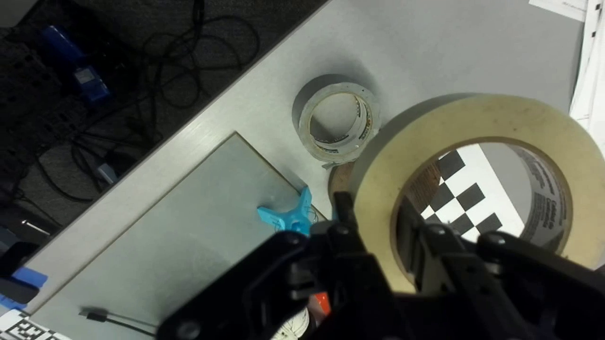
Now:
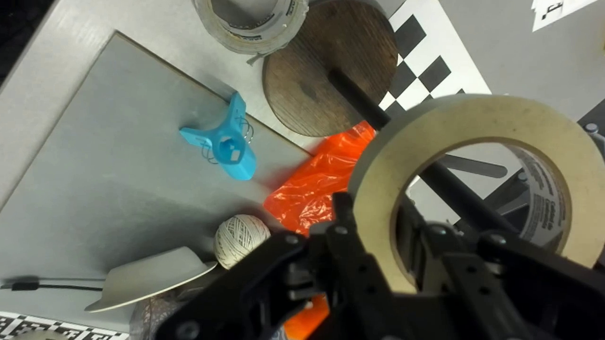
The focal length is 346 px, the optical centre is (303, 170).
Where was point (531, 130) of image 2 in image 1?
moved
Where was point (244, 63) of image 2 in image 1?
[319, 166]
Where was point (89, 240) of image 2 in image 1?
[158, 287]
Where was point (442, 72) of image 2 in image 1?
[477, 197]
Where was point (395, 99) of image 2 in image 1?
[434, 212]
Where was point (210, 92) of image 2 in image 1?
[287, 183]
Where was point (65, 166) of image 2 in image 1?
[166, 221]
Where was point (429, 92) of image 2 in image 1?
[464, 211]
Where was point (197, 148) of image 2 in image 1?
[268, 225]
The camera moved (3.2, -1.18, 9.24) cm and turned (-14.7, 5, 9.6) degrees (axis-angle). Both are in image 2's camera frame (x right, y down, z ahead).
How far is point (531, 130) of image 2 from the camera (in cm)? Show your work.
In image 1: it moved, so can't triangulate
Depth by eye ≈ 14.3 cm
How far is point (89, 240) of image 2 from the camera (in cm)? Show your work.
In image 1: (158, 287)
Lens distortion: small
With the camera's turn undone = (158, 287) rotated by (14.7, -5, -9.6) degrees = (145, 221)
Shift in x = 145 - 89 = 56 px
Pixels from centre = 145 - 303 = -158 px
Depth = (focal length × move right - pixels from centre × move ahead) / shift = (346 × 3.2 - (-158) × 9.24) / 56 = (1107.2 - (-1459.92)) / 56 = 2567.12 / 56 = 45.8 cm
